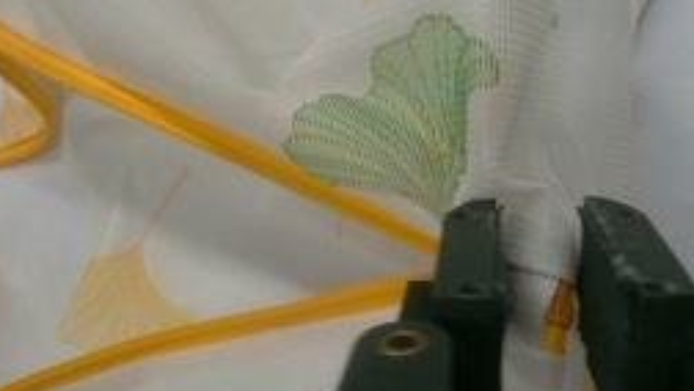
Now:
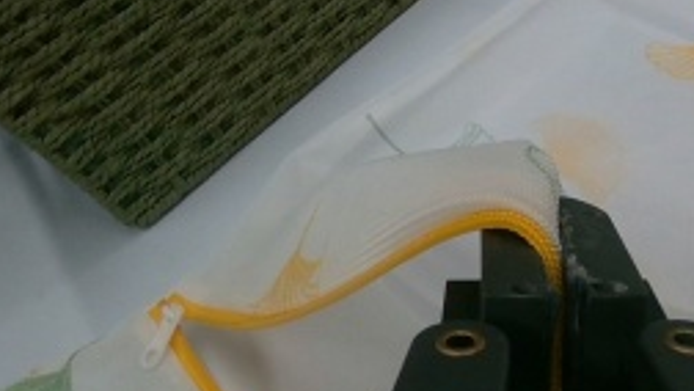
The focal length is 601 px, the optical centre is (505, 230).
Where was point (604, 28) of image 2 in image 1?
out of view
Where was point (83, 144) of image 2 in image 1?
out of view
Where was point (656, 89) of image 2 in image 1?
out of view
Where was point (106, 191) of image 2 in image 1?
out of view
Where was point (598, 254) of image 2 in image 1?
on the gripper
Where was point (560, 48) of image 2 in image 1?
out of view
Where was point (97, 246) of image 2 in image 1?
out of view
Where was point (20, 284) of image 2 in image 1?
out of view
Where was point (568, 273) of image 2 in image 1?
on the gripper
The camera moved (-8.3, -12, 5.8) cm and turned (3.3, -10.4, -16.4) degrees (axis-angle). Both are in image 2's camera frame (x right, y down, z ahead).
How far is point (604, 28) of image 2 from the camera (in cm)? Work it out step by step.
In image 1: out of view, so can't triangulate
Depth by eye ≈ 28.4 cm
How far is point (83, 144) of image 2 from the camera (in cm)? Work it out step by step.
In image 1: out of view, so can't triangulate
Depth by eye ≈ 26.3 cm
